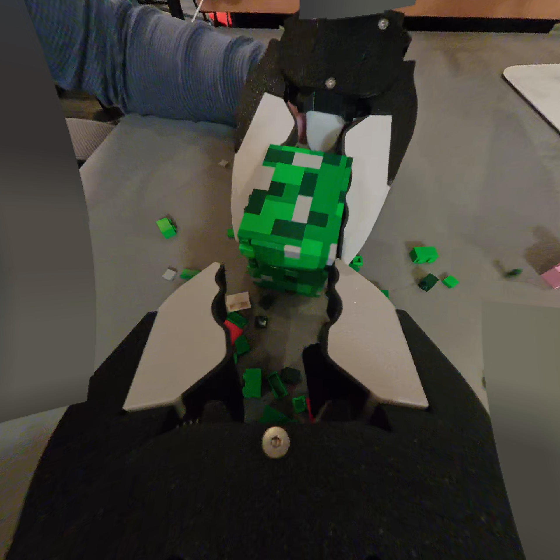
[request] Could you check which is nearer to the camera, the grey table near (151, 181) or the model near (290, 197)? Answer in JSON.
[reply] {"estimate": "model"}
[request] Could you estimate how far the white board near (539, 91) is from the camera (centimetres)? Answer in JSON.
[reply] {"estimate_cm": 30.1}
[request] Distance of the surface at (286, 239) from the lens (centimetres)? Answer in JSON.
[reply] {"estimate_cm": 11.3}
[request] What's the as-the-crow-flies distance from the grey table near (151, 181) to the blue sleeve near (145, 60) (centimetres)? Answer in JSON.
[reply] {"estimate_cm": 13.4}
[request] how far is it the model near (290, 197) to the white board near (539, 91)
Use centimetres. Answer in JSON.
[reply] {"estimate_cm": 42.3}
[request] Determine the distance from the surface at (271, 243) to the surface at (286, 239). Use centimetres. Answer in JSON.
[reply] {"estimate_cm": 0.8}
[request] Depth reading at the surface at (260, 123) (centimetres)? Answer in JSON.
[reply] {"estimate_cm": 14.5}
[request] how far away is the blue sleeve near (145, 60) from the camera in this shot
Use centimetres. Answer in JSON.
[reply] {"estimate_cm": 25.2}
